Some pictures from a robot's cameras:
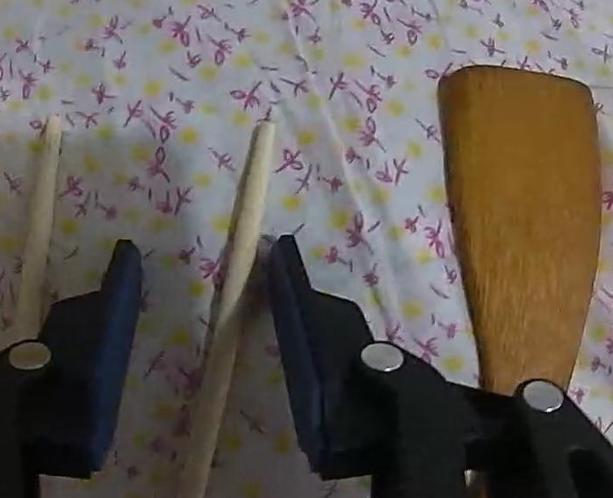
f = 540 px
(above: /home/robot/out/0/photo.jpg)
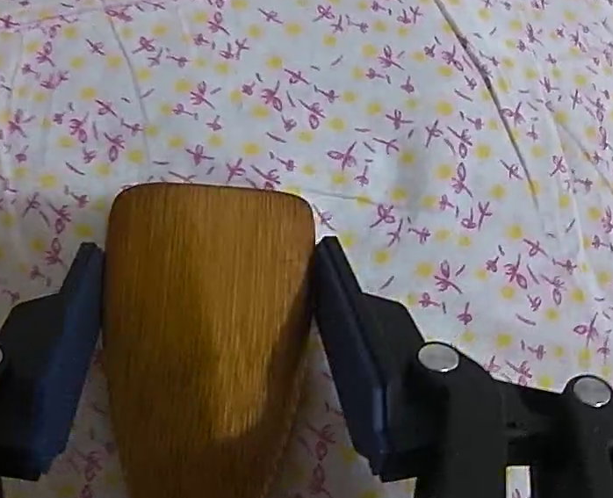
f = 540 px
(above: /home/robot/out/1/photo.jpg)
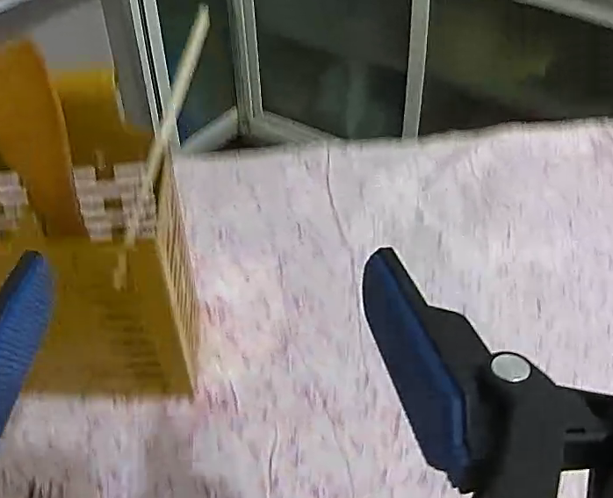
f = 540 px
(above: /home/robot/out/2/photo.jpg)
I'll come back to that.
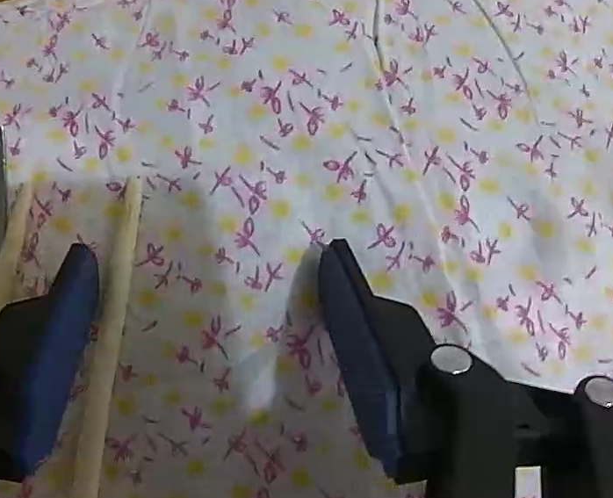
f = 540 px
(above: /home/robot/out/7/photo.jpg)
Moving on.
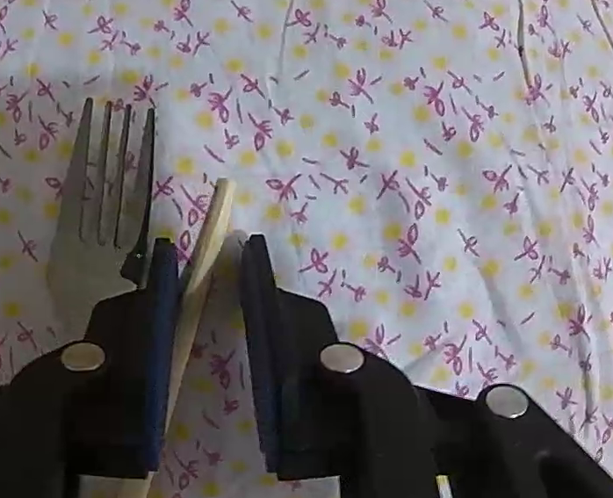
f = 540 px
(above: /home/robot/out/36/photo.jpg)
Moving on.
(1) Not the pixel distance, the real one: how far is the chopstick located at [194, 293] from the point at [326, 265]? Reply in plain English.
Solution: Looks like 0.032 m.
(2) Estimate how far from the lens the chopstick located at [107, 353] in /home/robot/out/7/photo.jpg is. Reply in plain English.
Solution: 0.122 m.
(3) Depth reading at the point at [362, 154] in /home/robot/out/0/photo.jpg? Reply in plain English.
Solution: Around 0.134 m.
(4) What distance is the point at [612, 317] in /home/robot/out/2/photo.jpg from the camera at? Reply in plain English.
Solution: Somewhere near 0.327 m.
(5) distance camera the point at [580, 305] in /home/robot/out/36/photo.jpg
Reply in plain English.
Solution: Depth: 0.134 m.
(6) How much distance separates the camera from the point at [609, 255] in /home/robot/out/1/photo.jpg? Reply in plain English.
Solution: It's about 0.143 m away.
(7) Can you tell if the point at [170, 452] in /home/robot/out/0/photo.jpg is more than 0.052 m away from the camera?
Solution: yes
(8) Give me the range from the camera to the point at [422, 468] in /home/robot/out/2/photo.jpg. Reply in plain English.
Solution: 0.271 m.
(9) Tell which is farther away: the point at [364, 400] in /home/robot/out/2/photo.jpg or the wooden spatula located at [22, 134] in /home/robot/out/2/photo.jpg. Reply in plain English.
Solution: The point at [364, 400] in /home/robot/out/2/photo.jpg, it's more distant.
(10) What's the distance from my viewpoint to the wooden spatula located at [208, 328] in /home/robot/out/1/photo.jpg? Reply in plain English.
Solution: Roughly 0.111 m from the viewpoint.
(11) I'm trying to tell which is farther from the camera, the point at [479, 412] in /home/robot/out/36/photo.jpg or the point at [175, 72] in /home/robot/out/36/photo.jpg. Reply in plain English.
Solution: I think the point at [175, 72] in /home/robot/out/36/photo.jpg.
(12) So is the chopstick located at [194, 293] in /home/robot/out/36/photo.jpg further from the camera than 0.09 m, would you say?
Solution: yes
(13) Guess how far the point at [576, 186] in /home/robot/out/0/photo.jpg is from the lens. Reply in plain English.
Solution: Around 0.134 m.
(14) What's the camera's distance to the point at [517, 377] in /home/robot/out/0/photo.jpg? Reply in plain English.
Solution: Somewhere near 0.125 m.
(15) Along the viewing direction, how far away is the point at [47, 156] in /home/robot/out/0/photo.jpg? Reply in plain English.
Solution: That's 0.128 m.
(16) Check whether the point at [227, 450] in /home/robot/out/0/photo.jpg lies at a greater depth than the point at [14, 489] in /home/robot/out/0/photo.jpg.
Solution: yes
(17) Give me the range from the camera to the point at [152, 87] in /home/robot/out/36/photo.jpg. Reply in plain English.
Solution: 0.132 m.
